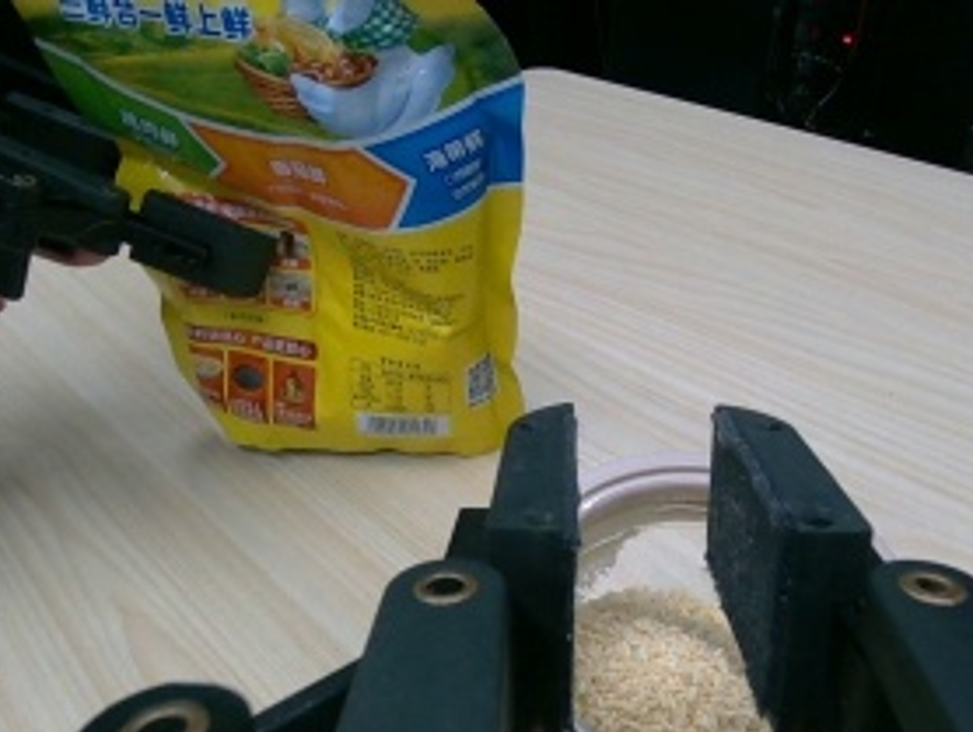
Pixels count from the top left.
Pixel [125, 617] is 0 cm above the tabletop.
